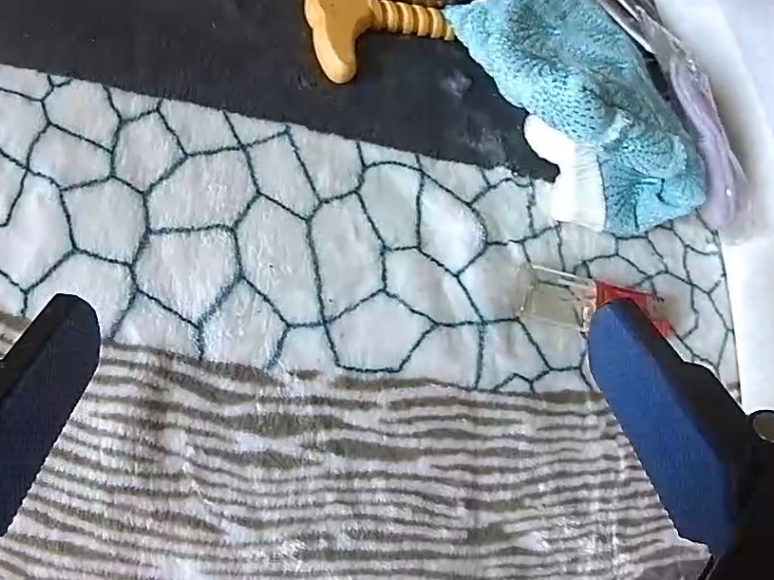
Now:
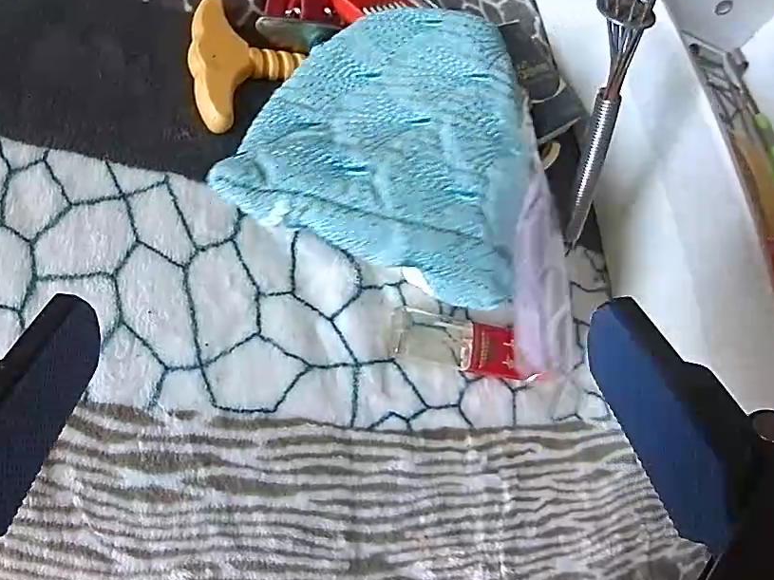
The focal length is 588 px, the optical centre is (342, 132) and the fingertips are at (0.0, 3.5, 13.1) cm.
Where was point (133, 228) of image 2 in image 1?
[253, 179]
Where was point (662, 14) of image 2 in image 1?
out of view
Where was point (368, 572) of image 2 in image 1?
[485, 542]
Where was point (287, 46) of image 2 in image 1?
out of view
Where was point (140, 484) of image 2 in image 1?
[256, 448]
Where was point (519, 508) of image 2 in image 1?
[634, 477]
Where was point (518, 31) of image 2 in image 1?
out of view
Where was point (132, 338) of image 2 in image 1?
[252, 293]
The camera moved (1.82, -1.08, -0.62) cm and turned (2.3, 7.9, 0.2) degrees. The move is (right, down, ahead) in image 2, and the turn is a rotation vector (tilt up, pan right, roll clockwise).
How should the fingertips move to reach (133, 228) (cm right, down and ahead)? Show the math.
Same point in image 1: (253, 179)
Lens distortion: too large to triangulate
Estimated depth ≈ 21.0 cm
Right of the camera ≈ -7.9 cm
Down from the camera ≈ 3.6 cm
From the fingertips = (right, down, depth) - fingertips = (-7.9, 3.6, 21.0) - (0.0, 3.5, 13.1) = (-7.9, 0.1, 7.9) cm
Between the fingers? no
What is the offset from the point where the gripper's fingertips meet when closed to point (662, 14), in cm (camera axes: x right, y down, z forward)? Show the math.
Same point in image 1: out of view, so can't triangulate
Estimated depth ≈ 29.1 cm
Right of the camera ≈ 18.0 cm
Down from the camera ≈ -6.6 cm
From the fingertips = (right, down, depth) - fingertips = (18.0, -6.6, 29.1) - (0.0, 3.5, 13.1) = (18.0, -10.1, 16.0) cm
Between the fingers? no
